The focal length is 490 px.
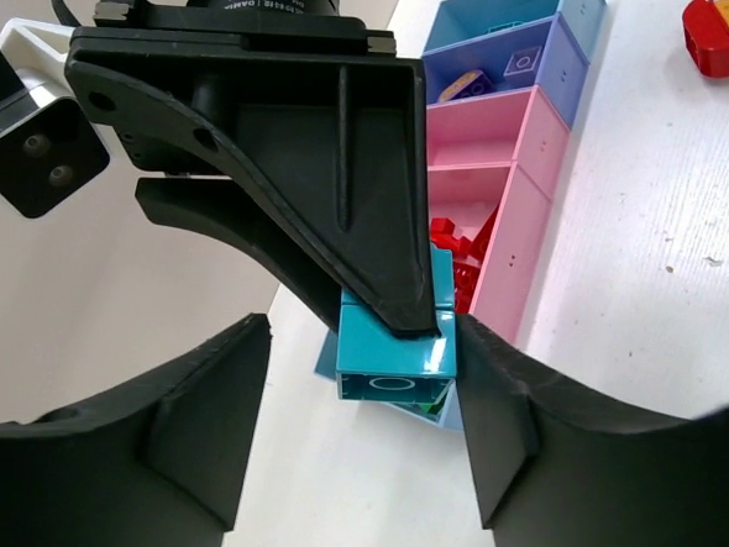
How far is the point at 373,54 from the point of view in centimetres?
14.7

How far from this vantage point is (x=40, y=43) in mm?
165

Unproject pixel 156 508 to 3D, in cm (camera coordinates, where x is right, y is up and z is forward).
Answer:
(-3.4, -3.8, 8.0)

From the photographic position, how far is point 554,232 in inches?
17.09

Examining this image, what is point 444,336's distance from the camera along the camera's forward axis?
0.424ft

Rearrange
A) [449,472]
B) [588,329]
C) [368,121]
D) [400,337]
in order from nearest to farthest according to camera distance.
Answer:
[400,337], [368,121], [588,329], [449,472]

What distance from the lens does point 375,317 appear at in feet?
0.428

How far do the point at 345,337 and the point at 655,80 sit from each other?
432 millimetres

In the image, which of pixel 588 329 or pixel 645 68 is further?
pixel 645 68

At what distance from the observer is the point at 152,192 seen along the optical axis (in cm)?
18.4

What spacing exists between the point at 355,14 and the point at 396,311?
0.708m

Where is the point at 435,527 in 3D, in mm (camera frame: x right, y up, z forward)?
(62, -220, 415)

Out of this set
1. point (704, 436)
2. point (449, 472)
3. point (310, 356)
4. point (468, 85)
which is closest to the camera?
point (704, 436)

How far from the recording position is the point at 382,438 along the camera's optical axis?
1.599ft

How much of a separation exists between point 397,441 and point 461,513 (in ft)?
0.306

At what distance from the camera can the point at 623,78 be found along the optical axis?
1.442 ft

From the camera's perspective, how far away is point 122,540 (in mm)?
72

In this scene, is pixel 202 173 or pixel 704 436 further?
pixel 202 173

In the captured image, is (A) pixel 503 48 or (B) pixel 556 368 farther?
(A) pixel 503 48

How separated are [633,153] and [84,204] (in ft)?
1.793

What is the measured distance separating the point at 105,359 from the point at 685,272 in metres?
0.590

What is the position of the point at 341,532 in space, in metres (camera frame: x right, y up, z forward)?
(-0.023, -0.258, 0.480)
